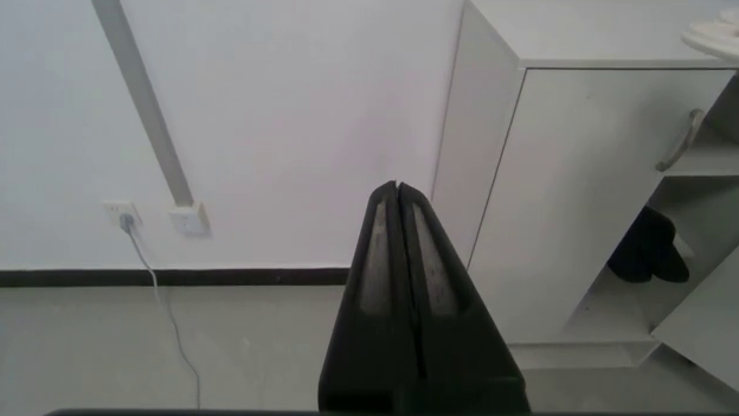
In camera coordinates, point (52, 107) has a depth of 0.698 m.
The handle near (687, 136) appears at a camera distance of 0.456 m.
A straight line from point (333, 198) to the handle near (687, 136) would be 0.607 m long.
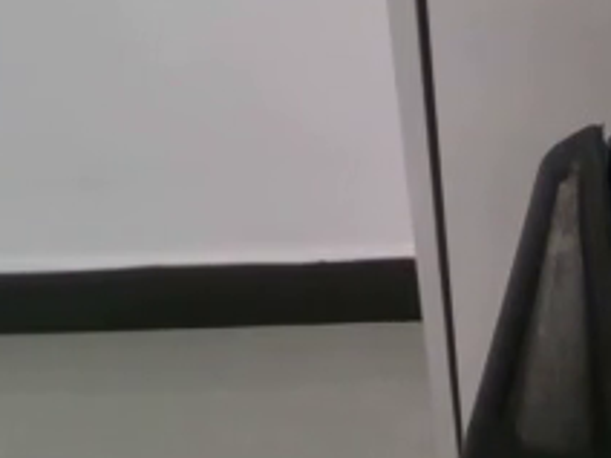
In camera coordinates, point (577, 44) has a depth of 0.268 m.
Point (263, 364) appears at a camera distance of 0.748 m.
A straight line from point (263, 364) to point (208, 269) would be 0.083 m long.
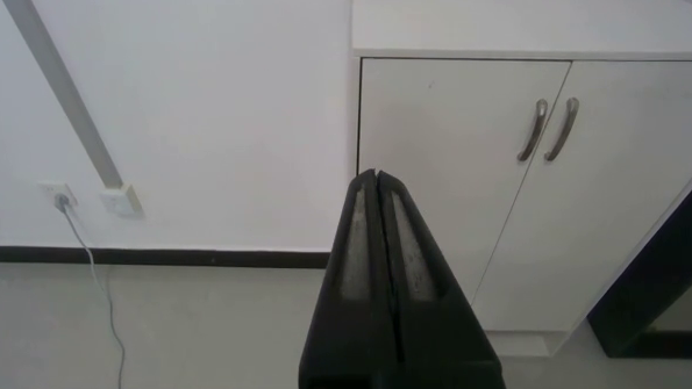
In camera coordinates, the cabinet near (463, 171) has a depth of 0.507 m.
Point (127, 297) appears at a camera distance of 1.002 m.
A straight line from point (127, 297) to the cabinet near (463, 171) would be 0.934 m long.
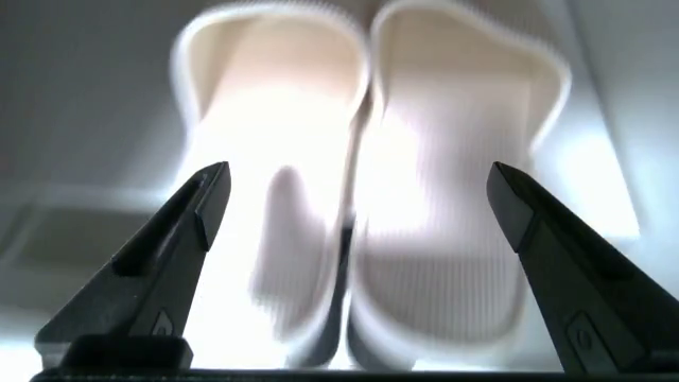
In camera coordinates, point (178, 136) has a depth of 0.218 m.
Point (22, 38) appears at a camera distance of 0.249 m.
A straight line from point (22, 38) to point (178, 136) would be 0.151 m long.
